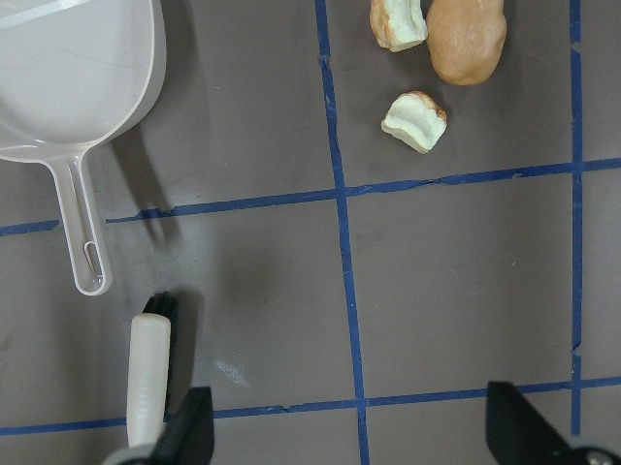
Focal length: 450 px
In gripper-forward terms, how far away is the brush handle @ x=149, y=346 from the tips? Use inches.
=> 10.7 inches
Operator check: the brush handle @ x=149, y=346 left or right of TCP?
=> Left
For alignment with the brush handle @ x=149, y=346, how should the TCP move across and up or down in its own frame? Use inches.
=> 6.8 inches to the left / 3.3 inches down
